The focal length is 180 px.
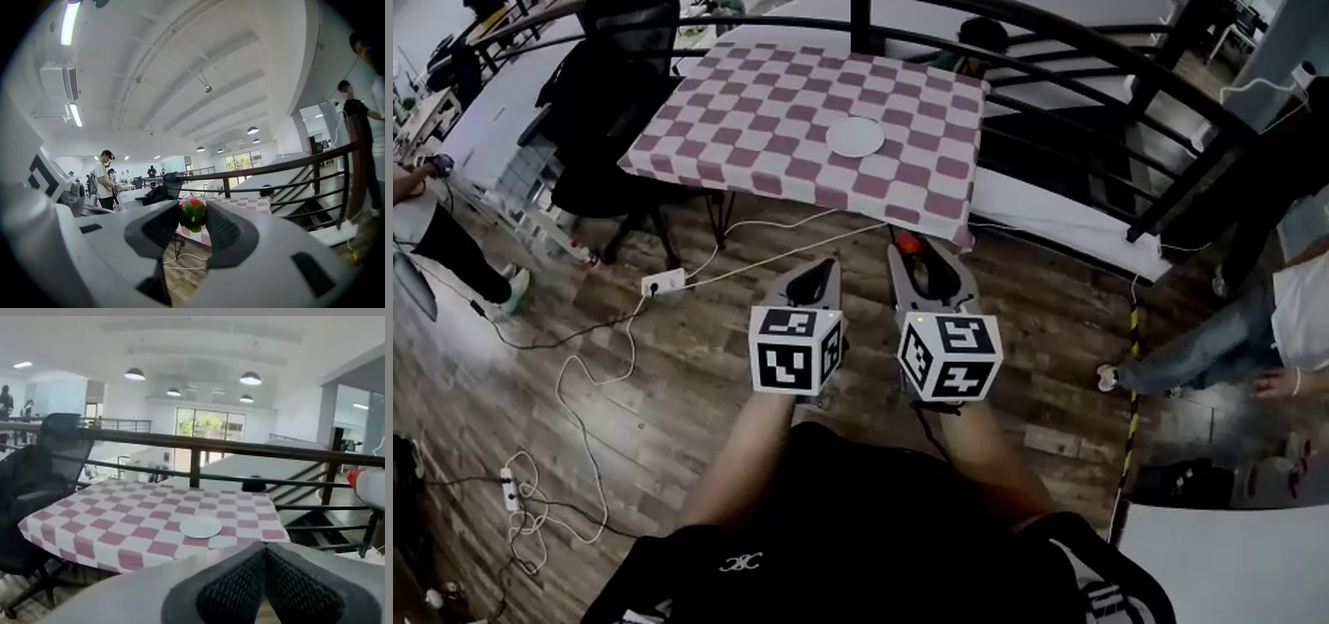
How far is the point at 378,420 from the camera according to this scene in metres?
2.498

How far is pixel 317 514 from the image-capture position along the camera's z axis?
7.084 feet

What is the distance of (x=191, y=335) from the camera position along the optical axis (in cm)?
423.6

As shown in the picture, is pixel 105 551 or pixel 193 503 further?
pixel 193 503

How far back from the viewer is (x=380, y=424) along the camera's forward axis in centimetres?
248.6

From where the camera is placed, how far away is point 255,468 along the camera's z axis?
92.75 inches

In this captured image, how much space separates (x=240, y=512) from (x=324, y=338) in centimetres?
361.1

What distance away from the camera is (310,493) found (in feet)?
7.629

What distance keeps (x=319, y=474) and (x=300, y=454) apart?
177.2 centimetres

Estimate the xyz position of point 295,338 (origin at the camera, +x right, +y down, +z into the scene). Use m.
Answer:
(2.265, -3.287, 3.247)

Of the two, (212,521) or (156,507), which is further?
(156,507)

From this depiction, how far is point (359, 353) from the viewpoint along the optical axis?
1.304 meters

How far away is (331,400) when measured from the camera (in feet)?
8.861

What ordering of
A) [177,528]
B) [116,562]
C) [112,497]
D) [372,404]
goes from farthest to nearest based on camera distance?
[372,404] → [112,497] → [177,528] → [116,562]

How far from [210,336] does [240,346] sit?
34.50 inches

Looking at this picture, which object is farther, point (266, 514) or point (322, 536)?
point (322, 536)

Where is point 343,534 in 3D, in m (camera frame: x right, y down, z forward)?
(1.561, 0.773, 1.456)

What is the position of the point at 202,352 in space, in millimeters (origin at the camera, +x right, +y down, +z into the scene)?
(77, -3414, 4815)

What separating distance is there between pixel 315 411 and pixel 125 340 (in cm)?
542.8

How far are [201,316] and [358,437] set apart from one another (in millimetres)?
4723

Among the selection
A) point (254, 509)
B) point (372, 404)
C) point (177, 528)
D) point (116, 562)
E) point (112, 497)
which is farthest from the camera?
point (372, 404)

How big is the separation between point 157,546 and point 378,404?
4.807 meters

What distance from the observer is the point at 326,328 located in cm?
204.5
